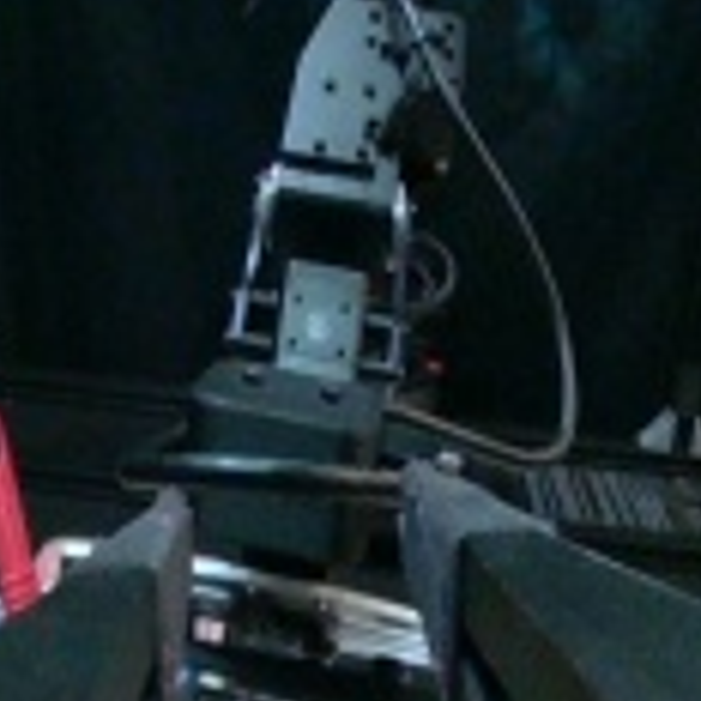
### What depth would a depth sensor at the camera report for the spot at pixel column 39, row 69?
68.8 centimeters.

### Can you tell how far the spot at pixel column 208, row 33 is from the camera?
68.8 centimeters.

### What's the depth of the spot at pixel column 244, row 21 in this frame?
68.8 centimeters.

